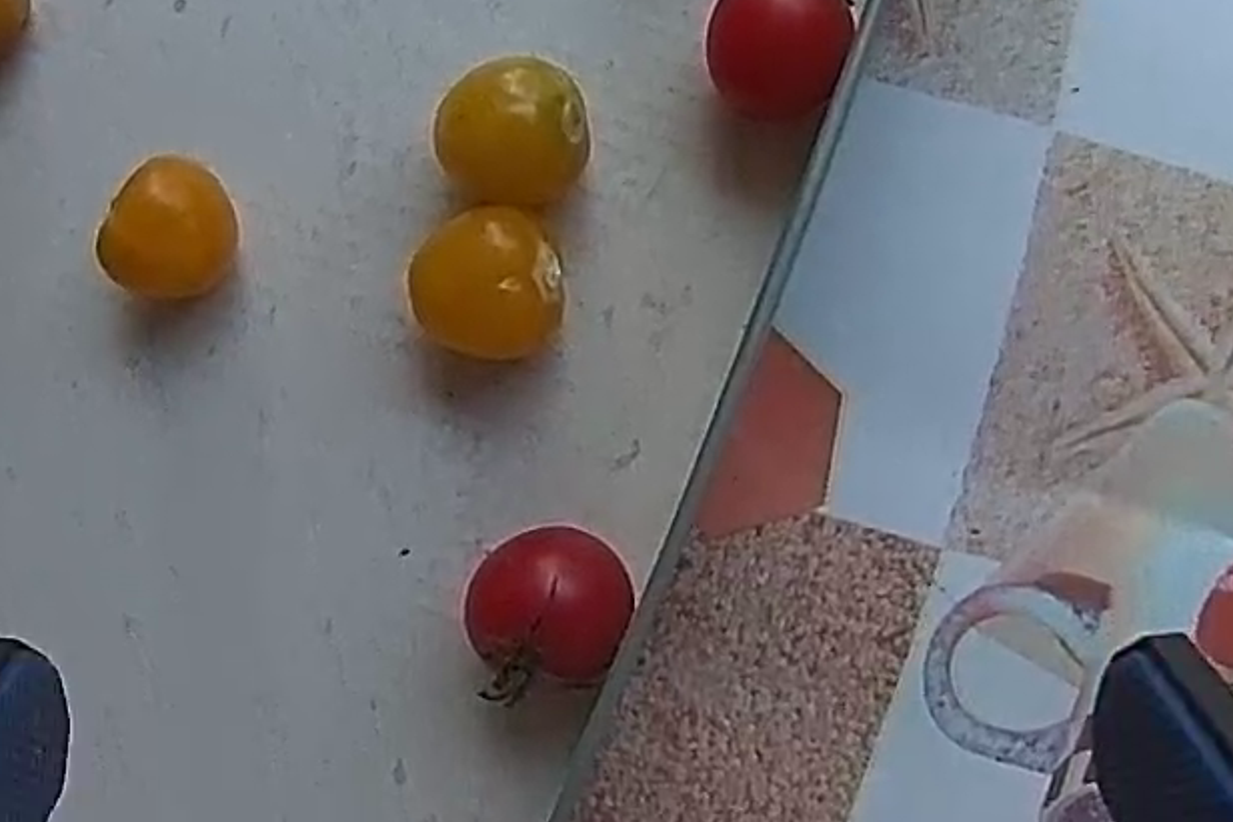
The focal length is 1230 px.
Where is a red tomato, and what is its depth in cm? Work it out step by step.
Pixel: (545, 599)
Endpoints: (533, 529), (562, 682)
Span in pixels = √((562 − 533)² + (682 − 529)²) = 156 px
Actual span ≈ 2.2 cm
Depth = focal length × actual span ÷ span in pixels = 1230 × 2.2 ÷ 156 = 17.3 cm
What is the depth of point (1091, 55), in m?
0.174
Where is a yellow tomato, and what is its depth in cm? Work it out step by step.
Pixel: (489, 275)
Endpoints: (407, 284), (563, 284)
Span in pixels = 563 − 407 = 156 px
Actual span ≈ 2.2 cm
Depth = focal length × actual span ÷ span in pixels = 1230 × 2.2 ÷ 156 = 17.3 cm
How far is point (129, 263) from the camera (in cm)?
17.7
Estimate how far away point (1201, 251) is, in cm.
16.7
